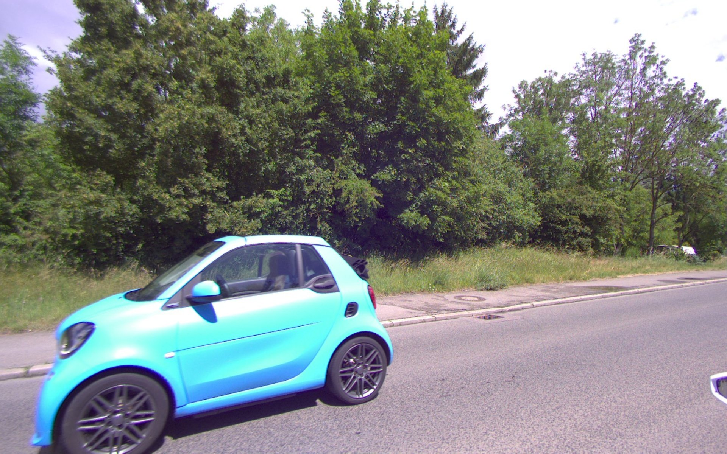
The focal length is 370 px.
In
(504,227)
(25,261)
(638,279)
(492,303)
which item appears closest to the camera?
(492,303)

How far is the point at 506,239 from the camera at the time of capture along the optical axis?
18328mm

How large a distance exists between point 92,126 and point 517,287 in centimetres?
1197

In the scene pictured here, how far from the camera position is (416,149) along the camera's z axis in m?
13.9

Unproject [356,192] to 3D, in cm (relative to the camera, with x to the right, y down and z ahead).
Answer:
(-30, -116, 1198)

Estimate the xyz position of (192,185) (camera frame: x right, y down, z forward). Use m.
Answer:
(-4.39, -1.06, 9.40)

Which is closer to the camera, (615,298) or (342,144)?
(615,298)

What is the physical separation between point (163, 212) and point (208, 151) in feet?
7.64

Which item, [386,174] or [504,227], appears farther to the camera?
[504,227]

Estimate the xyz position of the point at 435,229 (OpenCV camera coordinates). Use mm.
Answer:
(2886, -31, 15569)

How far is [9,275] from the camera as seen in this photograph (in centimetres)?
851

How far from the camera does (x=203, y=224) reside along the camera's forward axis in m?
10.5

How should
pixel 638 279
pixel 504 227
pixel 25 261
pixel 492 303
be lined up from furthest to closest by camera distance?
pixel 504 227 → pixel 638 279 → pixel 25 261 → pixel 492 303

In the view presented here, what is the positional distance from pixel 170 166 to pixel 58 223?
3.25 m

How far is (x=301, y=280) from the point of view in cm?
315

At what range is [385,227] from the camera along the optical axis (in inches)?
547

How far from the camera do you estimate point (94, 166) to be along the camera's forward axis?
10.6 meters

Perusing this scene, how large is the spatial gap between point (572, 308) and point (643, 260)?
546 inches

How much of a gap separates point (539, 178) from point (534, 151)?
55.6 inches

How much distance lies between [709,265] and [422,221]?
1760 cm

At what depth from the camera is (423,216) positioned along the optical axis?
1223 centimetres

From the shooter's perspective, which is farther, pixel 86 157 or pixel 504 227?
pixel 504 227

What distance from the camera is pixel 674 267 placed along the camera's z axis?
17.6m
